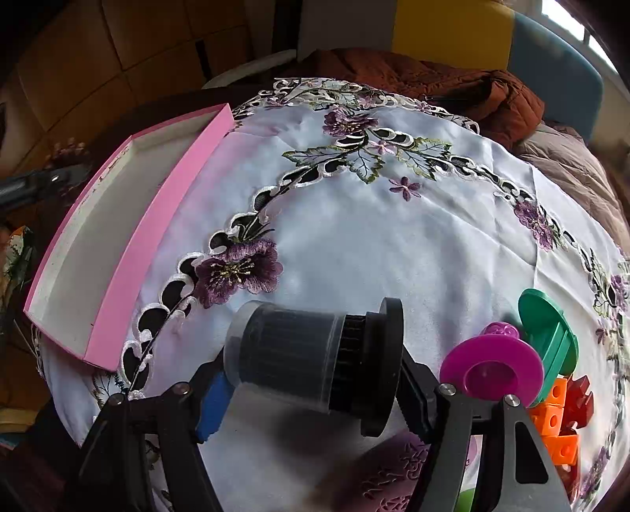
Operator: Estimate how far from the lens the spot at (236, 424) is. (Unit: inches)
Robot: about 4.0in
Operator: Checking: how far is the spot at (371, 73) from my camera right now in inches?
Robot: about 16.5in
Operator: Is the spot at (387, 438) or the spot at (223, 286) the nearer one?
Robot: the spot at (387, 438)
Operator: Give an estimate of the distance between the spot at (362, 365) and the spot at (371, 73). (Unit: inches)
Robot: about 24.9in
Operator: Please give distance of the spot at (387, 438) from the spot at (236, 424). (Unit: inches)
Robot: about 3.0in
